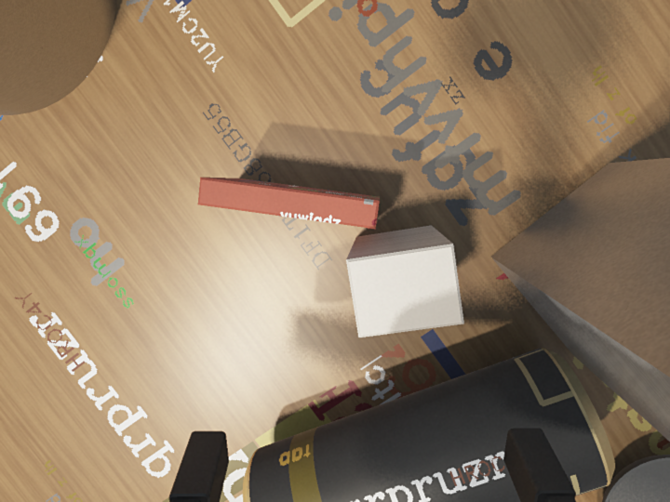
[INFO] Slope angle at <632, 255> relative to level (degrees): 90
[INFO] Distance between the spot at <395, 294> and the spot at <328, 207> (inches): 1.5
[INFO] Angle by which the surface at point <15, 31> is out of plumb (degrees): 0
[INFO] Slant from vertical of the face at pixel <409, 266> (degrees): 90
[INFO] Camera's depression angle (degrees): 81
